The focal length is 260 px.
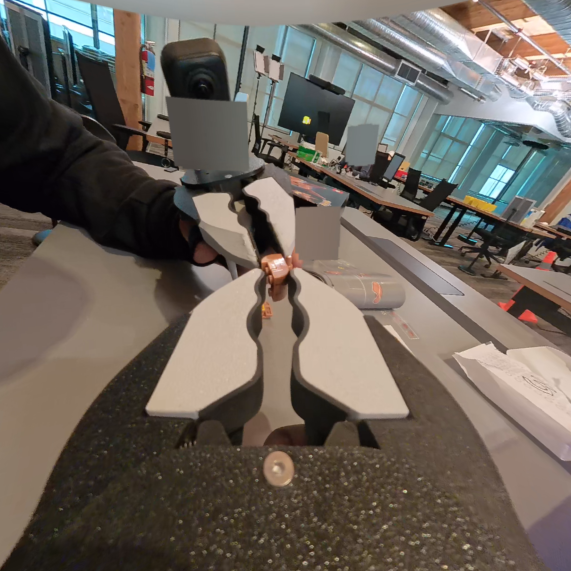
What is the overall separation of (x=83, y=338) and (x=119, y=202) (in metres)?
0.179

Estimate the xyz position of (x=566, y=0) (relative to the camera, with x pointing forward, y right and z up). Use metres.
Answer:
(2.509, 2.562, 2.601)

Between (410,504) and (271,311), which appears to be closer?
(410,504)

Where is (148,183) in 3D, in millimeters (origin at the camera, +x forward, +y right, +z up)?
(313, -168, 124)

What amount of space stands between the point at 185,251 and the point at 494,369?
0.378m

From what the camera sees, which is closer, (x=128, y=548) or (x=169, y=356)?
(x=128, y=548)

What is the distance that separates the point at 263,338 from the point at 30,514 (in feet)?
0.608

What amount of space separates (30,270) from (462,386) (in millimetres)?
468

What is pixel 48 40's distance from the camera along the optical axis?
1.147 metres

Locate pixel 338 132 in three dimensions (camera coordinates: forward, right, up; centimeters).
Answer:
(506.4, 99.6, 292.6)

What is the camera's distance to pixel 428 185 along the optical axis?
16.161 ft

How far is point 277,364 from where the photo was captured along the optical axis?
0.789ft

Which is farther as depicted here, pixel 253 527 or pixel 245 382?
pixel 245 382

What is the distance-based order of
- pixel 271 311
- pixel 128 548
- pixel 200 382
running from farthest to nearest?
1. pixel 271 311
2. pixel 200 382
3. pixel 128 548

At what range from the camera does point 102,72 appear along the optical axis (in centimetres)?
173.8

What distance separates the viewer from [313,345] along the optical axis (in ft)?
0.271

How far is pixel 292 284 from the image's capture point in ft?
0.394

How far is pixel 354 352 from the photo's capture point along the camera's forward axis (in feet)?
0.264

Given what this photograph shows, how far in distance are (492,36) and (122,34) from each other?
5.646 meters

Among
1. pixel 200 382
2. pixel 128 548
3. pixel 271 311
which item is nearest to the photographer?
pixel 128 548

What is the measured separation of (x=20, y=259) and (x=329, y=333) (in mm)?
1879

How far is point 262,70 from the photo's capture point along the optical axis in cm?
397.6

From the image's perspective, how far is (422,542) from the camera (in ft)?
0.135
